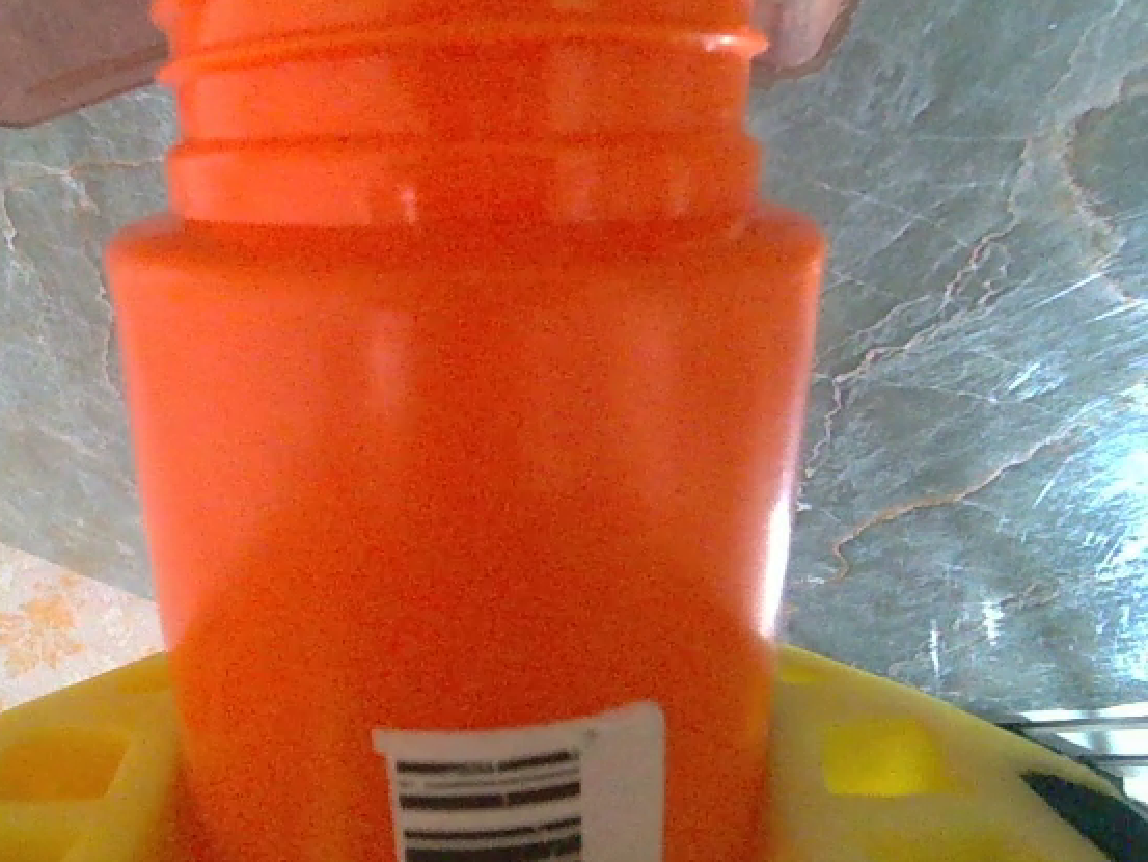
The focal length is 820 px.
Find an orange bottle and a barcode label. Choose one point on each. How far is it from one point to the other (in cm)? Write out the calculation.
Orange bottle: pixel (468, 306), depth ≈ 4.7 cm
Barcode label: pixel (551, 798), depth ≈ 5.6 cm
Offset across the image ≈ 3.4 cm
Depth offset = 5.6 - 4.7 = 0.9 cm
Total distance = sqrt(offset across the image^2 + depth offset^2) = sqrt(3.4^2 + 0.9^2) = 3.5 cm
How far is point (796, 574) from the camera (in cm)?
21.0
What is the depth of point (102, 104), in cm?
13.7
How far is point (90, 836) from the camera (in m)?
0.056
